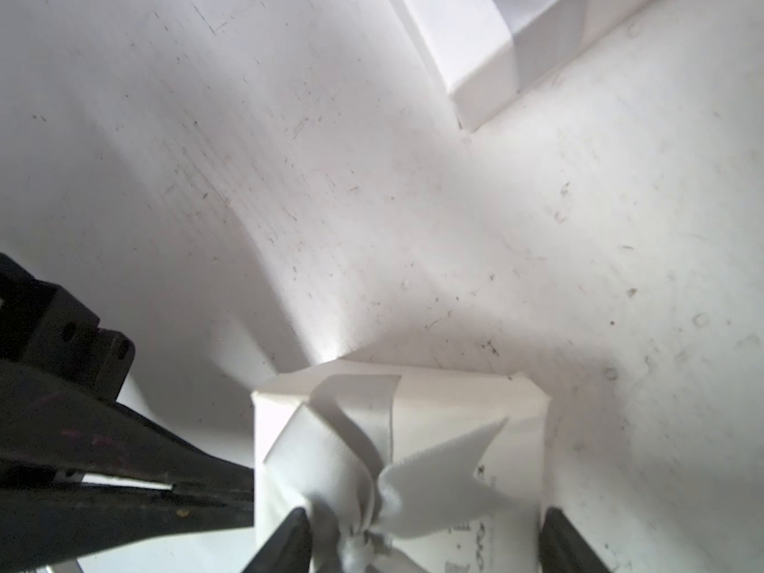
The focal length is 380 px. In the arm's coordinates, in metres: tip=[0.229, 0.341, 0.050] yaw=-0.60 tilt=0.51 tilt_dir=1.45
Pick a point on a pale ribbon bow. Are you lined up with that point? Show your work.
Pale ribbon bow: pixel (372, 491)
Spot straight below the gripper: (428, 527)
Offset right in the image ≈ -0.012 m
Offset up in the image ≈ 0.010 m
Image right, in the arm's axes = (cos(yaw), sin(yaw)) = (cos(-0.60), sin(-0.60)) = (0.825, -0.565)
Image up, in the arm's axes = (-sin(yaw), cos(yaw)) = (0.565, 0.825)
Move = offset right × image right + offset up × image up = -0.012 × (0.825, -0.565) + 0.010 × (0.565, 0.825) = (-0.004, 0.015) m
Goal = tip + move = (0.229, 0.341) + (-0.004, 0.015) = (0.225, 0.356) m
Length of the move = √((-0.004)² + 0.015²) = 0.016 m
Lined up (within 0.02 m)? 0.016 < 0.02, so yes
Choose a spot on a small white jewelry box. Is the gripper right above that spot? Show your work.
Small white jewelry box: pixel (472, 440)
Spot straight below the gripper: (428, 527)
Offset right in the image ≈ 0.011 m
Offset up in the image ≈ 0.021 m
Image right, in the arm's axes = (cos(yaw), sin(yaw)) = (cos(-0.60), sin(-0.60)) = (0.825, -0.565)
Image up, in the arm's axes = (-sin(yaw), cos(yaw)) = (0.565, 0.825)
Move = offset right × image right + offset up × image up = 0.011 × (0.825, -0.565) + 0.021 × (0.565, 0.825) = (0.021, 0.011) m
Goal = tip + move = (0.229, 0.341) + (0.021, 0.011) = (0.250, 0.352) m
Length of the move = √(0.021² + 0.011²) = 0.024 m
Lined up (within 0.02 m)? 0.024 ≥ 0.02, so no
